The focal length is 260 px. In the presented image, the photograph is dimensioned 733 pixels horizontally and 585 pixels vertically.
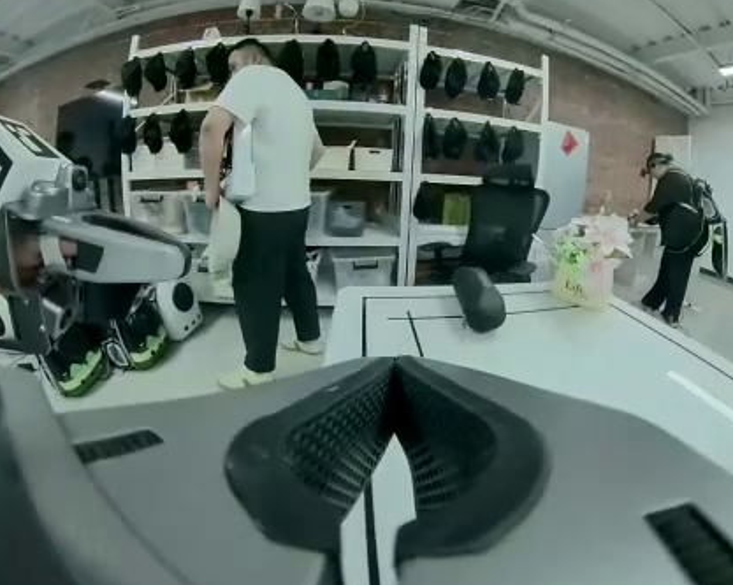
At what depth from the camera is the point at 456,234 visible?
1.759 meters

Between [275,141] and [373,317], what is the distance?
82.9 centimetres

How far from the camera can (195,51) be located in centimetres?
113.8

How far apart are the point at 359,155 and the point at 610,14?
2.954 m

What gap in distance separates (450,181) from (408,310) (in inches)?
54.30

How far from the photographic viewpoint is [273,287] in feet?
3.709

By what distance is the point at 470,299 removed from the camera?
398 mm

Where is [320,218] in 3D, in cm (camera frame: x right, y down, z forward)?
(-30.1, -46.3, 165.8)

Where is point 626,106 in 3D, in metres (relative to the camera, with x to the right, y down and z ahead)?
(3.134, -2.069, 1.754)

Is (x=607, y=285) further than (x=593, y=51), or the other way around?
(x=593, y=51)

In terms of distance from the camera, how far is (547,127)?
1.397m

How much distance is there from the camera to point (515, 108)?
179.9 centimetres

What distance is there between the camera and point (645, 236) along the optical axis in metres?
1.888

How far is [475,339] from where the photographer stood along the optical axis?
0.376m

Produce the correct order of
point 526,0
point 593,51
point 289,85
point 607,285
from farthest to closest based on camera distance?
point 593,51, point 526,0, point 289,85, point 607,285

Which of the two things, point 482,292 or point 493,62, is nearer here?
point 482,292

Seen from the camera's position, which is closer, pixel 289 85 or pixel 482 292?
pixel 482 292

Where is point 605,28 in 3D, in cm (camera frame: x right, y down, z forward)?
(249.3, -262.6, 119.8)

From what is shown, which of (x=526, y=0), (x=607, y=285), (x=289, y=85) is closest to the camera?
(x=607, y=285)

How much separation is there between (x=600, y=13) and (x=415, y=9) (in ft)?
6.279

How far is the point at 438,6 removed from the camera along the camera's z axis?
4.445ft

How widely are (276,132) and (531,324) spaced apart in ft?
3.342

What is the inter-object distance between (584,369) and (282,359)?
148.8 centimetres
